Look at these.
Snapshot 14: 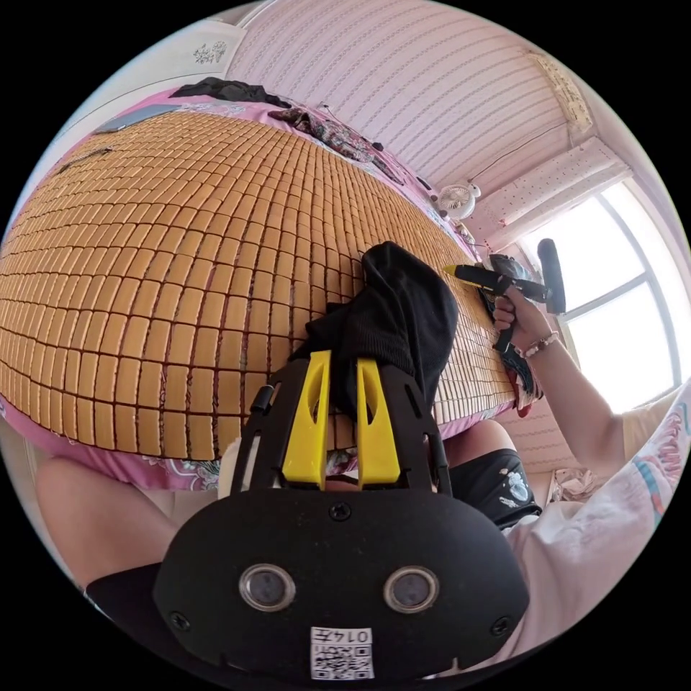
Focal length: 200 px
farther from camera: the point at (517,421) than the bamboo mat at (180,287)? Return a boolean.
true
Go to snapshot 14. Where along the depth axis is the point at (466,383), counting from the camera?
0.435m
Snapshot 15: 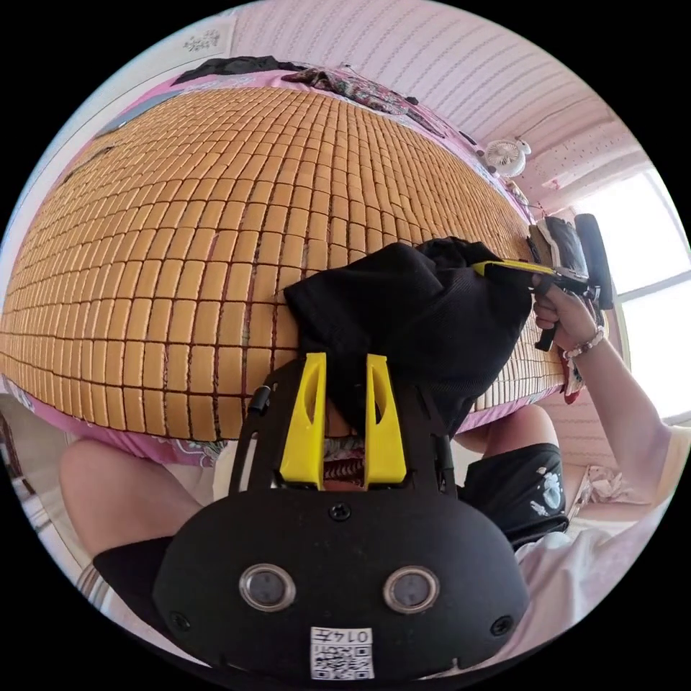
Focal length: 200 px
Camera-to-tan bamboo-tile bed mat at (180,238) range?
0.146m
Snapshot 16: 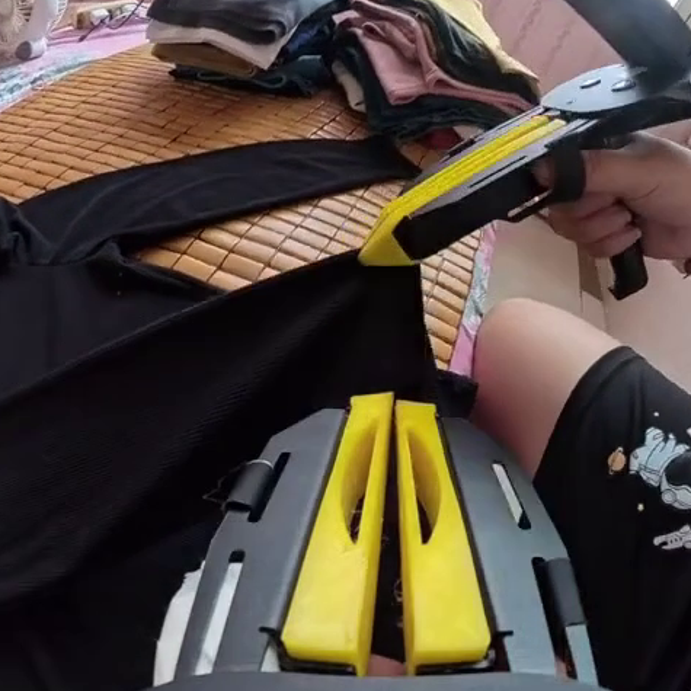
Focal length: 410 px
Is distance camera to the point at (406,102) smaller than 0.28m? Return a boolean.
false
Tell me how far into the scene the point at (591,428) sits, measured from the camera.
0.290m
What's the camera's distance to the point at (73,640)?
0.185m
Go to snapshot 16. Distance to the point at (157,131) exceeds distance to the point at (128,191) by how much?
0.102m
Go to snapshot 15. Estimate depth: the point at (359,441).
0.194m
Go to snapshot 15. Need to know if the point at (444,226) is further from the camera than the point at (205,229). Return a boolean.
true
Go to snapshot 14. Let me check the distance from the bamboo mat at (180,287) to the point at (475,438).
0.636m
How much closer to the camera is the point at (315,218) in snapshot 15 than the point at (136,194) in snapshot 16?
0.229m
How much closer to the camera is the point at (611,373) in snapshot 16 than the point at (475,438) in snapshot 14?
0.126m
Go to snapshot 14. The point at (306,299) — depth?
0.244m
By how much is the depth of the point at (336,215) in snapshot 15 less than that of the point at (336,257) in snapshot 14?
0.086m
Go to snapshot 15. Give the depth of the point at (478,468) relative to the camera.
0.303m
